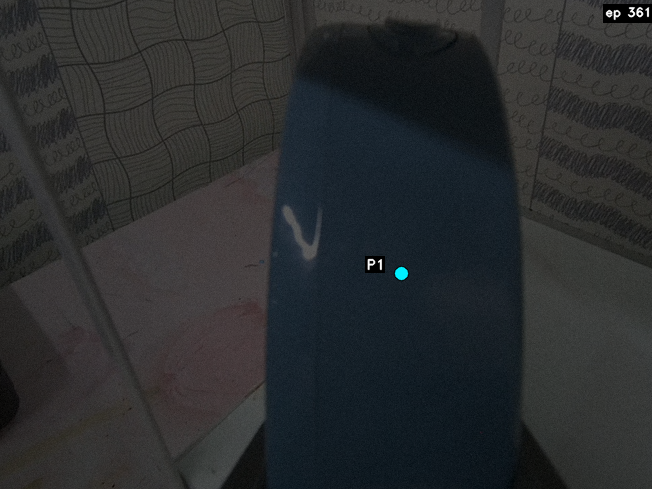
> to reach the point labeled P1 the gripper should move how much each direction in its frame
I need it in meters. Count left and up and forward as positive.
(-0.002, 0.047, -0.010)
